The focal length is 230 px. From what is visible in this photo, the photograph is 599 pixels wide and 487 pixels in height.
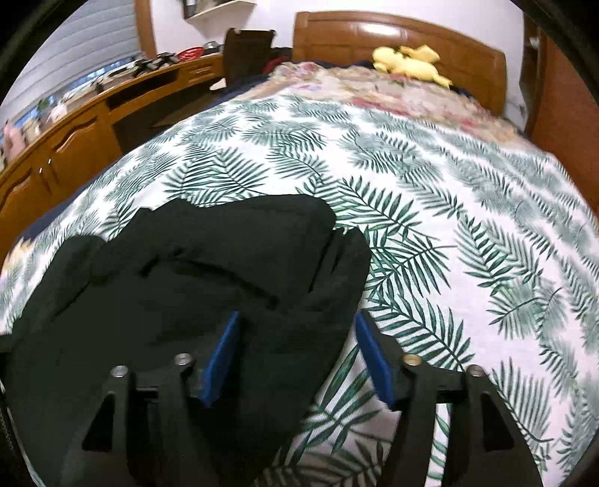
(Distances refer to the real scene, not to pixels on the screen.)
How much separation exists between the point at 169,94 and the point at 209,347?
4.715 ft

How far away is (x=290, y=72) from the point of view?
94.4cm

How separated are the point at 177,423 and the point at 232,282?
0.126 m

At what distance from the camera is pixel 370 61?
103.3 cm

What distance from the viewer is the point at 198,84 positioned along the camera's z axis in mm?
1091

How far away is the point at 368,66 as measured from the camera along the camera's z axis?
1.026 meters

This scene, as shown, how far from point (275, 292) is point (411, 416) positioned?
0.120 metres

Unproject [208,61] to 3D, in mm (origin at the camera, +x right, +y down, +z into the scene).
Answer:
(-561, -1225, 1044)

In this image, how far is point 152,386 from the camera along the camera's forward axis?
6.1 centimetres

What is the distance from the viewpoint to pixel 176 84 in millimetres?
948

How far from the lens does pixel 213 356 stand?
0.079m

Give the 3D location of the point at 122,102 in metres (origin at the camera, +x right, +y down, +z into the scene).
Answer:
(-0.859, -0.751, 0.743)

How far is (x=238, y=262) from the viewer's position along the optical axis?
167 millimetres

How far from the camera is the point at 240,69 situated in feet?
2.771

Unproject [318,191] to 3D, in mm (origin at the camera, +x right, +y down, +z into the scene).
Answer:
(27, -80, 292)

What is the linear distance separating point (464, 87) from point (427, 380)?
1.716m
